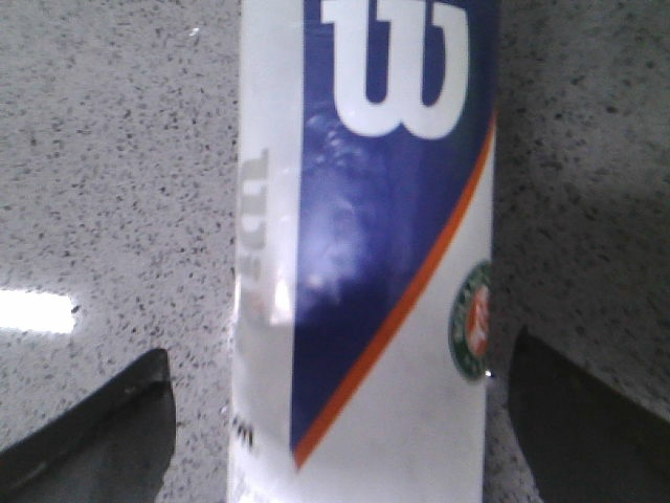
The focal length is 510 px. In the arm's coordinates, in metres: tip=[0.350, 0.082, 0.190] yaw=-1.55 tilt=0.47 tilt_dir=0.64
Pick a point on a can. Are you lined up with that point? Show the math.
Can: at (366, 252)
Where the gripper would land: (348, 377)
Error right in the picture ≈ 0.005 m
Error up in the picture ≈ 0.029 m
Picture right, in the arm's axes = (cos(yaw), sin(yaw)) = (cos(-1.55), sin(-1.55)) = (0.021, -1.000)
Picture up, in the arm's axes = (-sin(yaw), cos(yaw)) = (1.000, 0.021)
Move = error right × picture right + error up × picture up = 0.005 × (0.021, -1.000) + 0.029 × (1.000, 0.021) = (0.029, -0.004) m
Goal = tip + move = (0.350, 0.082) + (0.029, -0.004) = (0.379, 0.078) m
Distance to move = √(0.029² + (-0.004)²) = 0.029 m
Lined up (within 0.02 m)? 0.029 ≥ 0.02, so no
